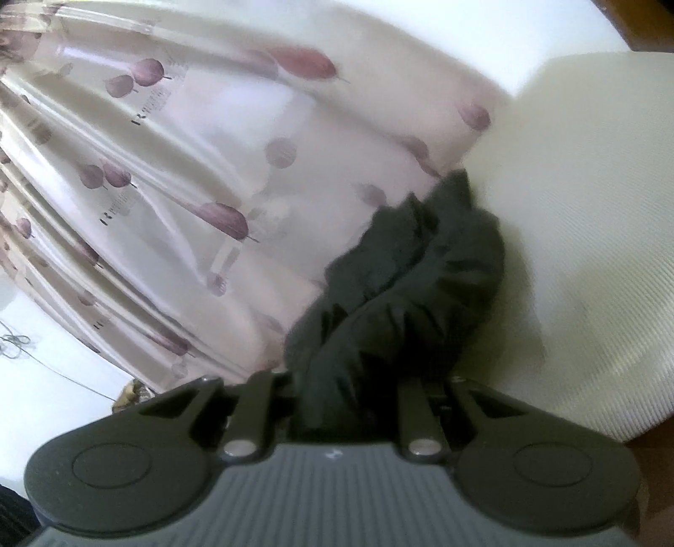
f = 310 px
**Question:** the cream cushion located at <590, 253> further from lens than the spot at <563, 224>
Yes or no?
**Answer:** No.

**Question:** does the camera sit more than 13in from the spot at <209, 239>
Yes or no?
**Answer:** Yes.

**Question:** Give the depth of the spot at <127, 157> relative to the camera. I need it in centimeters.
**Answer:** 64.7cm.

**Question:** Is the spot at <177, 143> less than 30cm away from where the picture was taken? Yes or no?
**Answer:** No.

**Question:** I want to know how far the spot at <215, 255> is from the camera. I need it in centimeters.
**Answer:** 87.8cm.

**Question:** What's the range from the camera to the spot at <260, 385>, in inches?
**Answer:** 3.2in.

